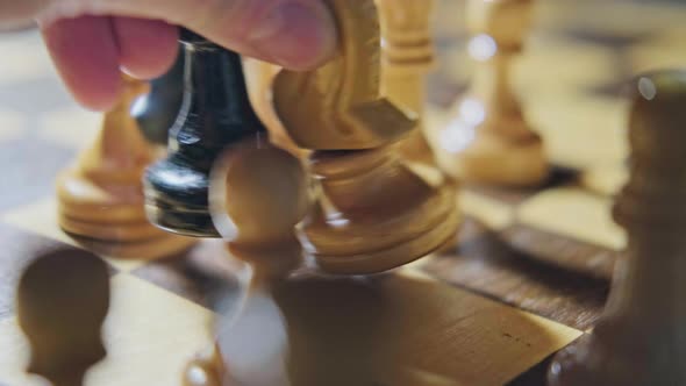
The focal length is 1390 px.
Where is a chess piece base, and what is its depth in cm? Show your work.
Pixel: (381, 235)
Edges: (307, 251), (459, 216)
Apparent size = √((459 - 307)² + (251 - 216)²) = 156 px
Actual size ≈ 3.4 cm
Distance = focal length × actual size / apparent size = 1390 × 3.4 / 156 = 30.3 cm
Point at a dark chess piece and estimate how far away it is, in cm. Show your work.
Pixel: (199, 137)
Edges: (173, 230), (224, 49)
Apparent size = √((224 - 173)² + (230 - 49)²) = 188 px
Actual size ≈ 4.2 cm
Distance = focal length × actual size / apparent size = 1390 × 4.2 / 188 = 31.1 cm
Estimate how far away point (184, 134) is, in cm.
31.5
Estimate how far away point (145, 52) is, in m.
0.304
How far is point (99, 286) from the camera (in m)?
0.318
